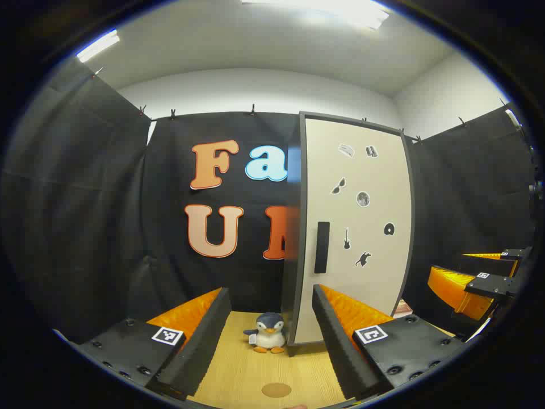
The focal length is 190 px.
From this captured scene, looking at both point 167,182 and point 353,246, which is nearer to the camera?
point 353,246

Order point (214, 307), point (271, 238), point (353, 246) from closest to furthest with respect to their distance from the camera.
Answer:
1. point (214, 307)
2. point (353, 246)
3. point (271, 238)

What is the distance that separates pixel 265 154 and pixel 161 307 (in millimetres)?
1195

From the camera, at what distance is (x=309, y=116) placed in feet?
1.634

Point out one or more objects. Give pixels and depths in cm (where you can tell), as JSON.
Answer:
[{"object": "plush penguin", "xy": [268, 333], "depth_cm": 48.3}, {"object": "wooden tabletop", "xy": [242, 369]}]

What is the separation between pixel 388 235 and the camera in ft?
1.455

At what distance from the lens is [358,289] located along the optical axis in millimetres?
429

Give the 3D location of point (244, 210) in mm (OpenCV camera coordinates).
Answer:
(-144, 35, 919)

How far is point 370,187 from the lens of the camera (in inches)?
17.89

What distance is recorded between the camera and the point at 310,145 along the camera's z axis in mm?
472

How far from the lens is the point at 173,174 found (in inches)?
36.83

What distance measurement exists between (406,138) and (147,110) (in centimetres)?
208.1

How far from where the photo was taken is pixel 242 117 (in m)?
1.023

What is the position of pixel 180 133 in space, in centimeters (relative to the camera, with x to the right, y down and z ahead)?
(-57.9, -51.3, 96.7)

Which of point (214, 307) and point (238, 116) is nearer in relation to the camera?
point (214, 307)

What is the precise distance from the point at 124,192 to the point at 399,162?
1215 mm

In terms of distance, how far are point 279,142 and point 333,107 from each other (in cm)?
74.8

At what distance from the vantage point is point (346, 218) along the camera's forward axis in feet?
1.462
